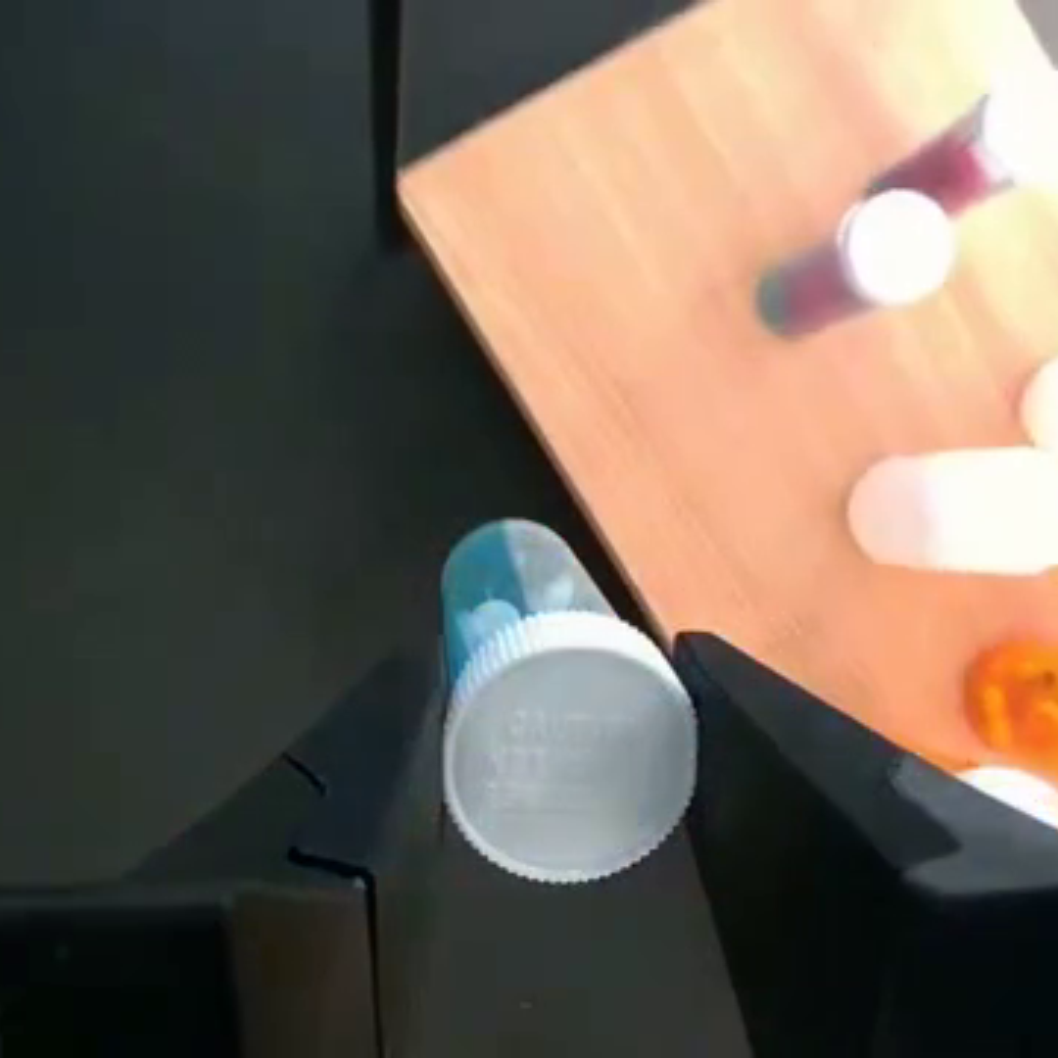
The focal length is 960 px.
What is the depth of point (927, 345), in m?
0.295
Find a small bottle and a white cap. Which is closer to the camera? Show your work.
Small bottle: pixel (880, 265), depth ~ 22.8 cm
White cap: pixel (571, 733), depth ~ 9.2 cm
Depths: 9.2 < 22.8
Answer: white cap
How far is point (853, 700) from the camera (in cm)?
29.3
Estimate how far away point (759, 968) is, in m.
0.081
